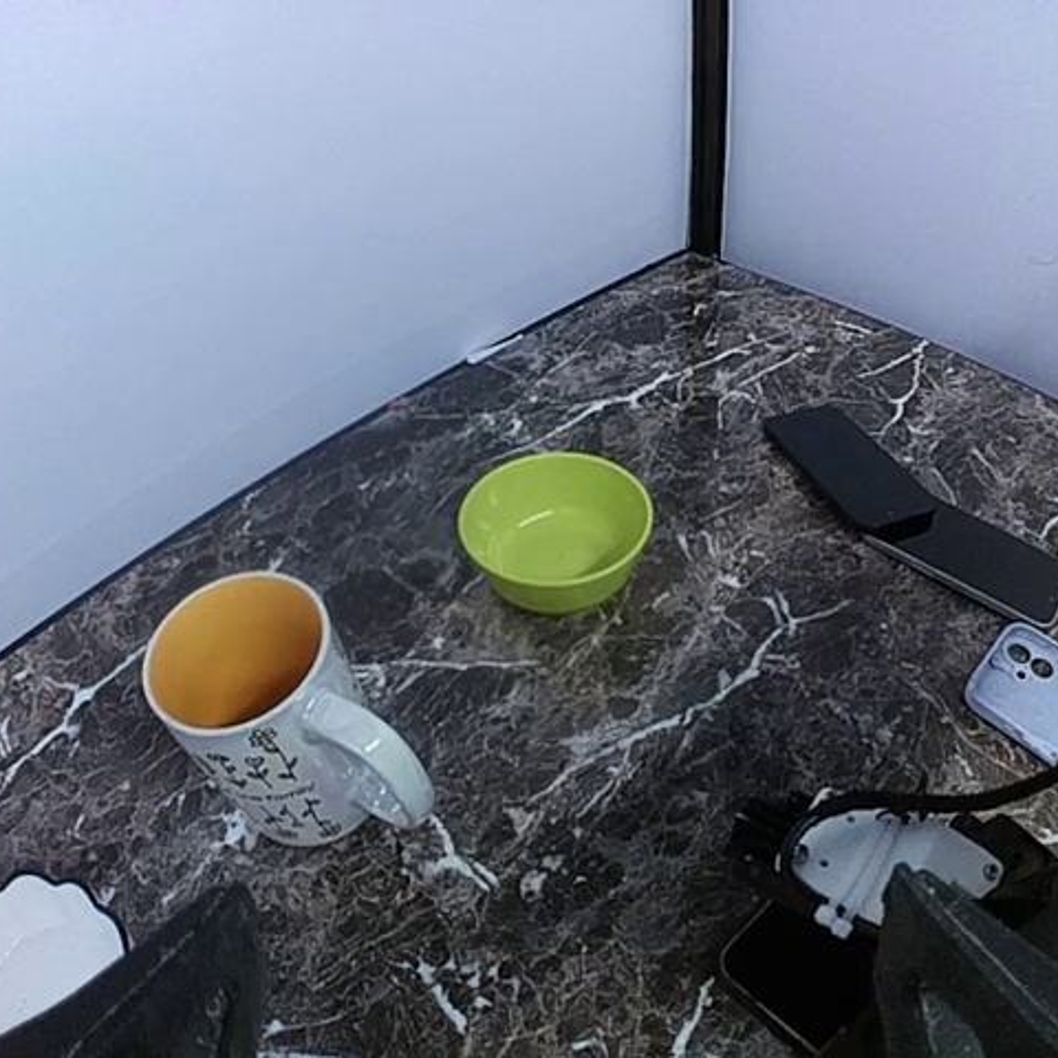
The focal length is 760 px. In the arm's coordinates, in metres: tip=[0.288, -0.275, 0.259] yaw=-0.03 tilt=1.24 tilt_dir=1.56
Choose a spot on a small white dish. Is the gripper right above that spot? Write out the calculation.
Small white dish: at (31, 942)
Going straight down, the gripper lands: below the image
Offset right in the image: about -0.293 m
Offset up in the image: about 0.035 m
Image right, in the arm's axes = (cos(yaw), sin(yaw)) = (cos(-0.03), sin(-0.03)) = (1.000, -0.030)
Image up, in the arm's axes = (-sin(yaw), cos(yaw)) = (0.030, 1.000)
Move = offset right * image right + offset up * image up = -0.293 * (1.000, -0.030) + 0.035 * (0.030, 1.000) = (-0.292, 0.044) m
New position = tip + move = (0.288, -0.275) + (-0.292, 0.044) = (-0.004, -0.231) m
Distance to move = sqrt((-0.292)^2 + 0.044^2) = 0.295 m
Lined up (within 0.02 m)? 0.295 >= 0.02, so no
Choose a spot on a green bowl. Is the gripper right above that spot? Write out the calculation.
Green bowl: at (556, 523)
Going straight down, the gripper lands: below the image
Offset right in the image: about -0.017 m
Offset up in the image: about 0.333 m
Image right, in the arm's axes = (cos(yaw), sin(yaw)) = (cos(-0.03), sin(-0.03)) = (1.000, -0.030)
Image up, in the arm's axes = (-sin(yaw), cos(yaw)) = (0.030, 1.000)
Move = offset right * image right + offset up * image up = -0.017 * (1.000, -0.030) + 0.333 * (0.030, 1.000) = (-0.007, 0.334) m
New position = tip + move = (0.288, -0.275) + (-0.007, 0.334) = (0.281, 0.059) m
Distance to move = sqrt((-0.007)^2 + 0.334^2) = 0.334 m
Lined up (within 0.02 m)? 0.334 >= 0.02, so no
